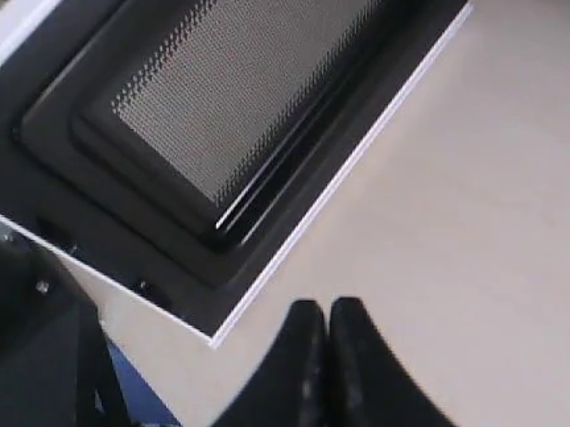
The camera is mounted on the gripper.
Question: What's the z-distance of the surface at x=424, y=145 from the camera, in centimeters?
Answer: 48.1cm.

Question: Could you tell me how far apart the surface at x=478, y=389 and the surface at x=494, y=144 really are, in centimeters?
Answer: 17.1cm.

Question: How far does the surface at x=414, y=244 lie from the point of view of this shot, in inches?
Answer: 17.7in.

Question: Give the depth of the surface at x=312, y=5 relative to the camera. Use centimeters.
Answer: 41.3cm.

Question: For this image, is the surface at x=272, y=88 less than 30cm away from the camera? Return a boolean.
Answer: False

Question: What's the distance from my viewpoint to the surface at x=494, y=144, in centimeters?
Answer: 45.5cm.

